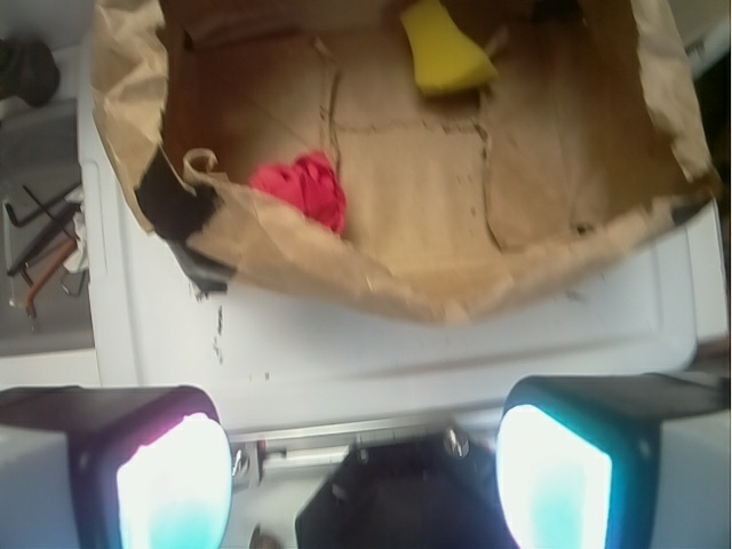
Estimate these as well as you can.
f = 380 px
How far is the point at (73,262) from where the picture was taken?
approximately 37.1 centimetres

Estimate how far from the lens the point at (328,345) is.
approximately 26.1 centimetres

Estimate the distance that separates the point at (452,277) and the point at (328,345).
approximately 9.6 centimetres

